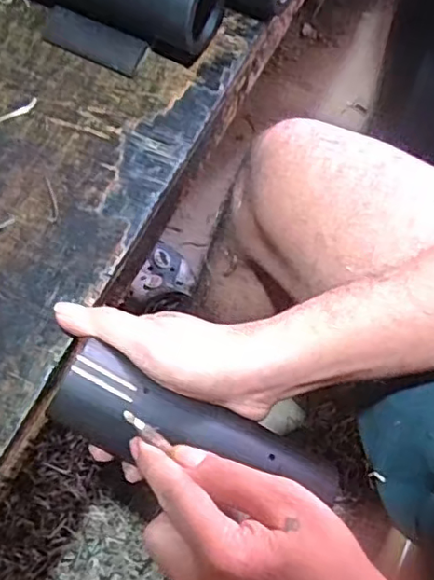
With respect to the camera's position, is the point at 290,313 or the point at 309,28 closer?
the point at 290,313

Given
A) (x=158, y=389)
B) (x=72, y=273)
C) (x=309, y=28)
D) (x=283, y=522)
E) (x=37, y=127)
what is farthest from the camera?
(x=309, y=28)

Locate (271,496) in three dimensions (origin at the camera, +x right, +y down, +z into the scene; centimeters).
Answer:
(2.8, 10.5, 29.5)

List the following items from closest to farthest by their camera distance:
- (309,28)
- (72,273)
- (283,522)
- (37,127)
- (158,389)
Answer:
(283,522) < (158,389) < (72,273) < (37,127) < (309,28)

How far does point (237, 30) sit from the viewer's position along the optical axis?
440mm

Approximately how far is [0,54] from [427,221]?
1.075 ft

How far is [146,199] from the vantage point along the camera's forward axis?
1.306 ft

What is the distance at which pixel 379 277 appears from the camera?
358 mm

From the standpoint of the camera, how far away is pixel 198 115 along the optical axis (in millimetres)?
418

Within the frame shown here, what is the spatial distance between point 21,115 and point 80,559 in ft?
1.975

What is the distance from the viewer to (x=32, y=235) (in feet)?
1.279

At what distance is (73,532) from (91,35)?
626 mm

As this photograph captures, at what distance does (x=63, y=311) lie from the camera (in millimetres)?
358

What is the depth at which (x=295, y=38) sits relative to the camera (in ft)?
3.474

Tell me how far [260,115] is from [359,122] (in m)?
0.169

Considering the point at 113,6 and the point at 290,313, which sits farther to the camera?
the point at 113,6

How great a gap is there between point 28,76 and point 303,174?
8.24 inches

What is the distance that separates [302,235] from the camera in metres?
0.426

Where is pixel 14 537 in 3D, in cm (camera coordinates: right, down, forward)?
(-27.2, 33.3, 78.4)

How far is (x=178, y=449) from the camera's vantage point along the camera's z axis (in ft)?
1.071

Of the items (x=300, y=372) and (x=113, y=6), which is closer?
(x=300, y=372)

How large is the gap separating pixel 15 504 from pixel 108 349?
0.555m

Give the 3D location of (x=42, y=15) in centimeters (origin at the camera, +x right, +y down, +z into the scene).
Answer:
(-12.9, -20.2, 45.1)
